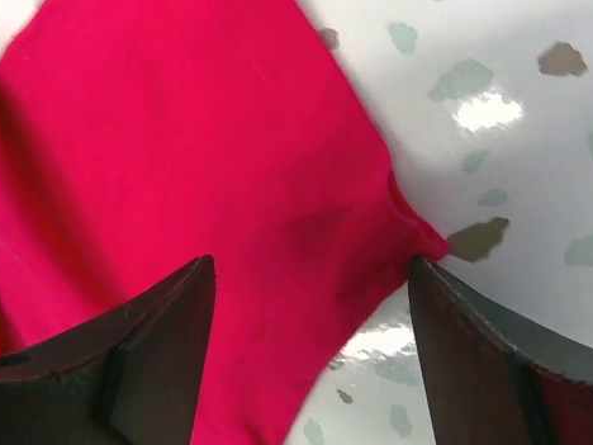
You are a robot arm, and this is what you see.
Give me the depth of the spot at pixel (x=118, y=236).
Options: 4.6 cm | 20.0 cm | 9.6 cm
20.0 cm
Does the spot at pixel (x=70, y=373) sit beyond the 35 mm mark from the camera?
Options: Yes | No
Yes
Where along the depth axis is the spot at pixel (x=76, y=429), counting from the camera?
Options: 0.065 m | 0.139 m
0.065 m
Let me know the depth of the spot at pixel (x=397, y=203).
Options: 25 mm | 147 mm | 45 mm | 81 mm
147 mm
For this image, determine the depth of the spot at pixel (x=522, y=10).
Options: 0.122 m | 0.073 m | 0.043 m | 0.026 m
0.122 m
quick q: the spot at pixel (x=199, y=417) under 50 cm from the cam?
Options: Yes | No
Yes
